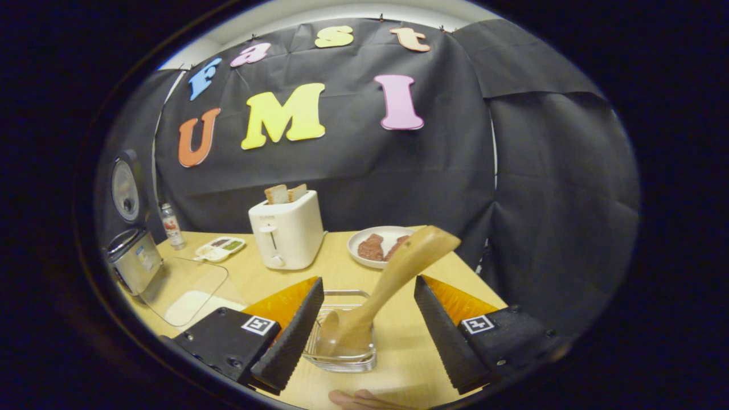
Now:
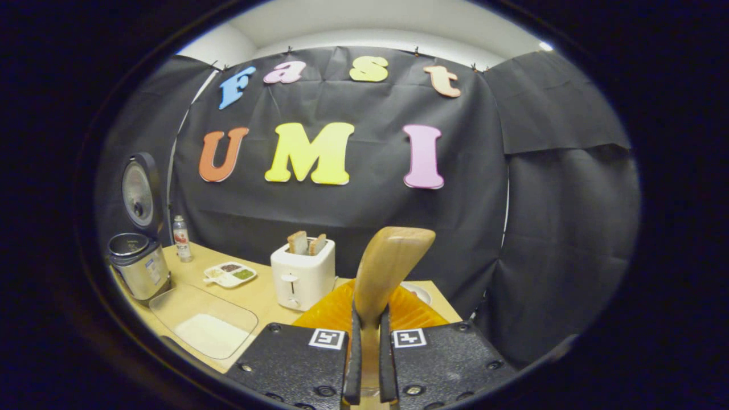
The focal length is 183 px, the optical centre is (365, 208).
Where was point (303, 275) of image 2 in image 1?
[281, 224]
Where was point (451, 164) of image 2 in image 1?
[429, 109]
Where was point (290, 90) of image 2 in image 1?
[257, 67]
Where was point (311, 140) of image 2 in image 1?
[282, 103]
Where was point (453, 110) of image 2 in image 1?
[424, 62]
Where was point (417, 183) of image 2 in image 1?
[396, 125]
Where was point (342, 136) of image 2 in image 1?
[313, 94]
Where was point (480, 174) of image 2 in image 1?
[461, 116]
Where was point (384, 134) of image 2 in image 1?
[355, 87]
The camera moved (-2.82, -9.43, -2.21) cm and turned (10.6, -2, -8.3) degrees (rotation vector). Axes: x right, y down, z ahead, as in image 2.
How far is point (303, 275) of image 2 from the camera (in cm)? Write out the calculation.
Match in image 1: (281, 224)
Lens distortion: too large to triangulate
Estimated depth ≈ 37.1 cm
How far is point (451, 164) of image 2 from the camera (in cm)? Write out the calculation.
Match in image 1: (429, 109)
Lens distortion: too large to triangulate
Estimated depth ≈ 70.1 cm
